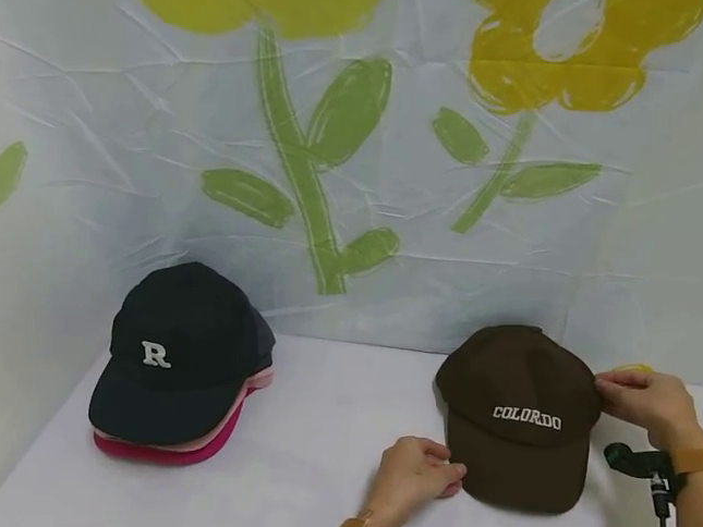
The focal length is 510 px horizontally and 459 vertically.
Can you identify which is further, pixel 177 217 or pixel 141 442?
pixel 177 217

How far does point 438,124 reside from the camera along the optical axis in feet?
1.731

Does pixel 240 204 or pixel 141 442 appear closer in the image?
pixel 141 442

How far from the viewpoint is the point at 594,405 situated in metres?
0.613

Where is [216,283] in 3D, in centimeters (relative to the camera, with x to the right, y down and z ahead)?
(-16.4, 2.8, 61.0)

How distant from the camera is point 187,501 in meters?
0.545

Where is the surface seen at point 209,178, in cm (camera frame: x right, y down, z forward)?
(-17.0, -11.1, 61.2)

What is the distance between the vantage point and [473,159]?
1.795 feet

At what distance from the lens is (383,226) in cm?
61.7

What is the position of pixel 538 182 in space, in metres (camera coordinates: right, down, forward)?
(0.194, -0.093, 0.556)

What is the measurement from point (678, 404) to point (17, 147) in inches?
29.08

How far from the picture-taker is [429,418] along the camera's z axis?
25.72 inches

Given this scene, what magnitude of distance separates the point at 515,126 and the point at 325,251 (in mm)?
270

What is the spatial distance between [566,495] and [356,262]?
1.266 feet

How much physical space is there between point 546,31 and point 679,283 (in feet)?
1.154

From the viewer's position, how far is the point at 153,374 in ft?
1.868

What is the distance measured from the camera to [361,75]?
0.519 metres

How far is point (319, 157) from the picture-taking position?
58.4 cm

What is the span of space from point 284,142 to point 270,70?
8.5 cm

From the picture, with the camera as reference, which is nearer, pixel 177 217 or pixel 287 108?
pixel 287 108

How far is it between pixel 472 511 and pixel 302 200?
1.445 feet
